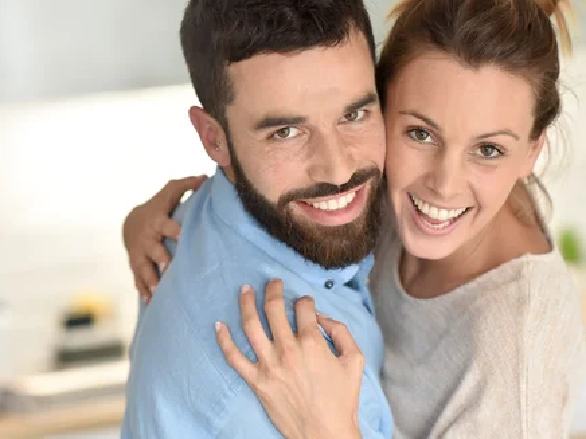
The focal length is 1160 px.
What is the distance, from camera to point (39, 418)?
3.16 metres

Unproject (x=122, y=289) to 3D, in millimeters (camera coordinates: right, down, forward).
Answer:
(-556, 229, 3808)

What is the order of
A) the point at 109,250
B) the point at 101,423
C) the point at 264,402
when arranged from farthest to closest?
1. the point at 109,250
2. the point at 101,423
3. the point at 264,402

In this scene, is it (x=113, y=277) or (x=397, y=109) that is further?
(x=113, y=277)

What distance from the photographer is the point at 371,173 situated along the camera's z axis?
155cm

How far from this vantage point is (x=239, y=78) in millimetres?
1475

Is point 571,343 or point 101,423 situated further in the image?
point 101,423

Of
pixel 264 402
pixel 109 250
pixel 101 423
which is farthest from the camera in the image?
pixel 109 250

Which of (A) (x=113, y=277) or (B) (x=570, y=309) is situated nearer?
(B) (x=570, y=309)

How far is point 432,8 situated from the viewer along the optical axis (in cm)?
170

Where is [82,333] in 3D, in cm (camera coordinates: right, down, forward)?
(-65, 35, 358)

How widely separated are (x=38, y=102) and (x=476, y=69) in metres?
2.17

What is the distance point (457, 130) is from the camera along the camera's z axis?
1.64 metres

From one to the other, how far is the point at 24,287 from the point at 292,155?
7.98 ft

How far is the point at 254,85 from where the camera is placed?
146 centimetres

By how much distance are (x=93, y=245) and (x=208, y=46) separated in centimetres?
233

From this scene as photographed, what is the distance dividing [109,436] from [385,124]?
176cm

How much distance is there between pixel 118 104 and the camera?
3719 mm

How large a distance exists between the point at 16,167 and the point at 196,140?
1.93 ft

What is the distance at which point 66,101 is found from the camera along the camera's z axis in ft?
12.1

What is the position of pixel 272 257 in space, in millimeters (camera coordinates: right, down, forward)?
(-28, 50, 1549)

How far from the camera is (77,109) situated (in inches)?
146

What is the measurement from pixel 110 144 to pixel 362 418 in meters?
2.35
